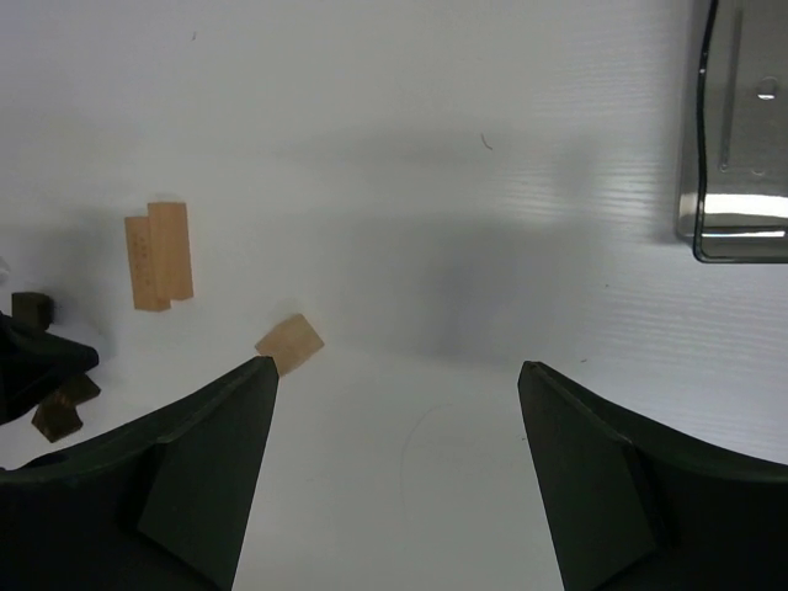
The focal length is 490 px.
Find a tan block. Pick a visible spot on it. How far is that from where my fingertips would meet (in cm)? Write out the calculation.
Where the fingertips would meet: pixel (393, 372), depth ≈ 14.9 cm
Tan block: pixel (293, 341), depth ≈ 32.8 cm
Ahead = object depth − fingertip depth = 32.8 − 14.9 = 17.9 cm
Right of the fingertips ≈ -7.1 cm
Down from the fingertips ≈ 0.6 cm
Total distance = √(ahead² + right² + down²) = √(17.9² + (-7.1)² + 0.6²) = 19.3 cm
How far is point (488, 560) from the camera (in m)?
0.35
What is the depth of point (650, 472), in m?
0.07
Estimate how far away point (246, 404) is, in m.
0.12
